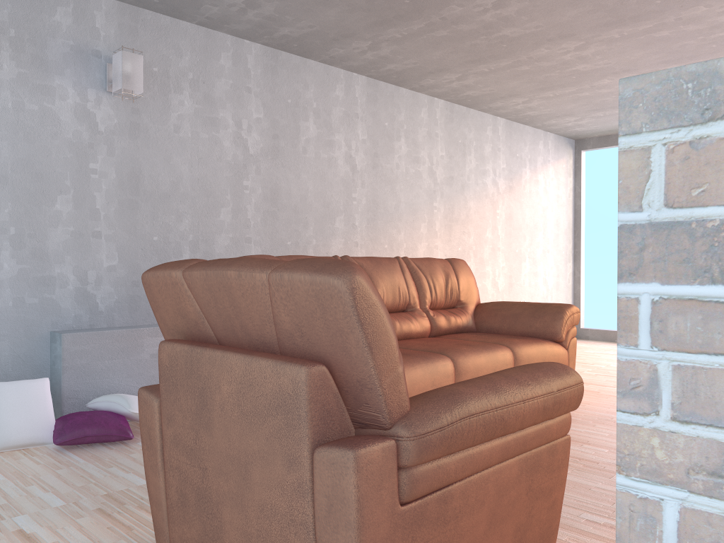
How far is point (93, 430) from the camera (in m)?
3.172
